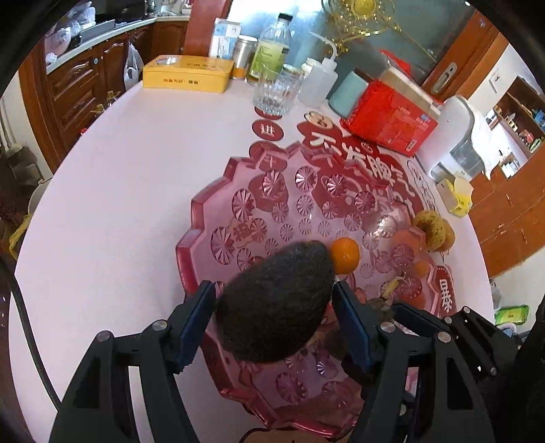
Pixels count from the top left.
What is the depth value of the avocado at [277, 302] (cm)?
8.7 centimetres
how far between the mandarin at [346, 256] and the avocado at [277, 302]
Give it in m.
0.143 metres
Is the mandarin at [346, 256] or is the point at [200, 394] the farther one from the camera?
the mandarin at [346, 256]
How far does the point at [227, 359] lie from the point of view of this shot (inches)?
4.2 inches
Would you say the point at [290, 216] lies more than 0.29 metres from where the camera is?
no
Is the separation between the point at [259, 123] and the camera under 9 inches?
no
